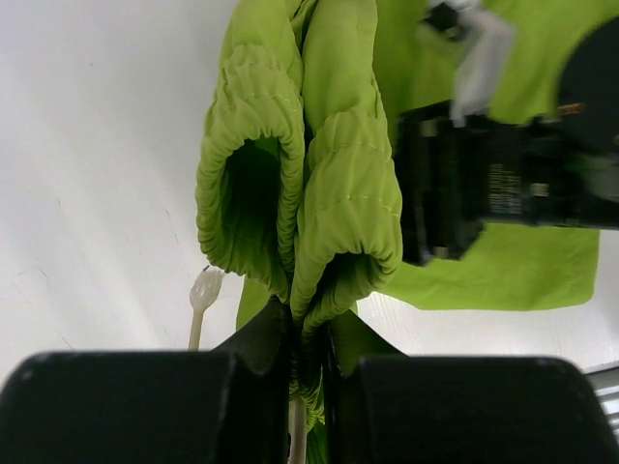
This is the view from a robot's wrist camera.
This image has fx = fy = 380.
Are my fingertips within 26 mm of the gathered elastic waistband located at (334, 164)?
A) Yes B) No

B

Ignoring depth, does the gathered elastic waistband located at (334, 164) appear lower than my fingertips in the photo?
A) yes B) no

B

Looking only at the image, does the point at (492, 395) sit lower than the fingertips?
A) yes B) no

A

